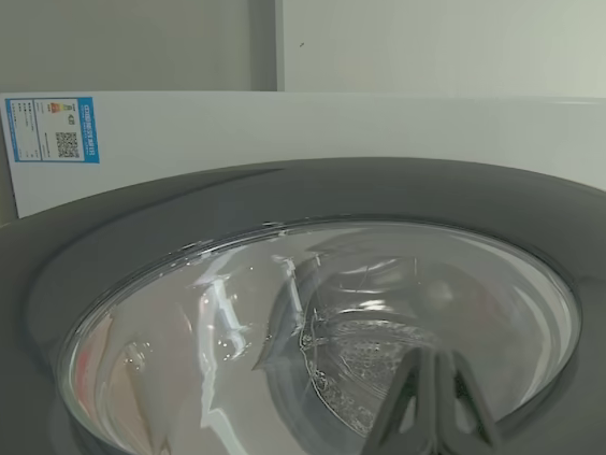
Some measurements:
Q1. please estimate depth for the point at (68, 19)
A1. About 75 centimetres.

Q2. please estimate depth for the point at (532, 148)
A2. About 43 centimetres.

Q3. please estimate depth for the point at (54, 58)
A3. About 73 centimetres.

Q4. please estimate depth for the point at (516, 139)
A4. About 44 centimetres.

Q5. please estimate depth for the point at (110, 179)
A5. About 61 centimetres.

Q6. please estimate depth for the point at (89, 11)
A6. About 78 centimetres.

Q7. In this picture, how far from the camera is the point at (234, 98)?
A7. About 55 centimetres.

